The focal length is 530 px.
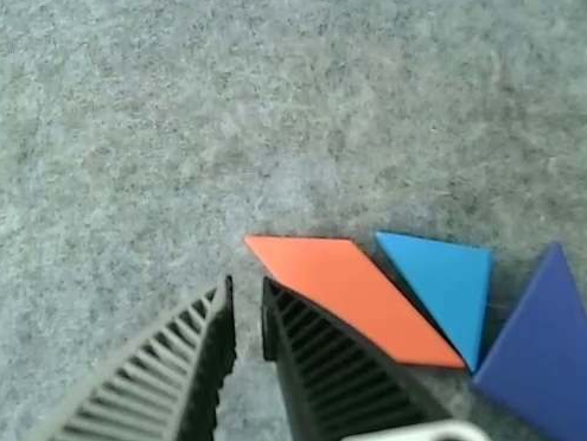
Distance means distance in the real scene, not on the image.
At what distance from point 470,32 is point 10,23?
0.19m

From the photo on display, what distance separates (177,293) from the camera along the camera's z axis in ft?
0.57

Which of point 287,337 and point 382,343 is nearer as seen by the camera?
point 287,337

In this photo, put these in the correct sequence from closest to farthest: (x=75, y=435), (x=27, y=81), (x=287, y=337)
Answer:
(x=75, y=435) → (x=287, y=337) → (x=27, y=81)

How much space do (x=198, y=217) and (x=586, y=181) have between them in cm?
12.2

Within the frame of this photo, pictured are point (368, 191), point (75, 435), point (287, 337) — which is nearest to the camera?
point (75, 435)

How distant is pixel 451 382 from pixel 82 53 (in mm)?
181

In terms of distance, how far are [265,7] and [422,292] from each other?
0.12m

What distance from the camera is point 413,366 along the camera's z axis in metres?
0.15

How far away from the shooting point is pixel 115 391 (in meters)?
0.09

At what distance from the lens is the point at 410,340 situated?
0.495ft

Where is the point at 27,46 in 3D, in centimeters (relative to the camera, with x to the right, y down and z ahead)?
(-10.9, -7.2, 21.9)

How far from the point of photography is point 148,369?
9.7cm

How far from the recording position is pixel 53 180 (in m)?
0.20

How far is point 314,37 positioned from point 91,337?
129 mm

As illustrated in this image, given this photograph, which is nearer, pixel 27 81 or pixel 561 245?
pixel 561 245

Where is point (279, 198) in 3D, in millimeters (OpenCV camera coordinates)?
(-5, -7, 177)

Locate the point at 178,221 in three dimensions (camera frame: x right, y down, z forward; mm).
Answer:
(-39, 0, 180)

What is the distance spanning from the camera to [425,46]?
0.18 m

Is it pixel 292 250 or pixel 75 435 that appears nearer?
pixel 75 435

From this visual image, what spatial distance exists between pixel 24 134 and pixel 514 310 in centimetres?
18.3

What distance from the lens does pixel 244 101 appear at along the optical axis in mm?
192

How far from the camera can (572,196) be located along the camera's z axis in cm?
16.1
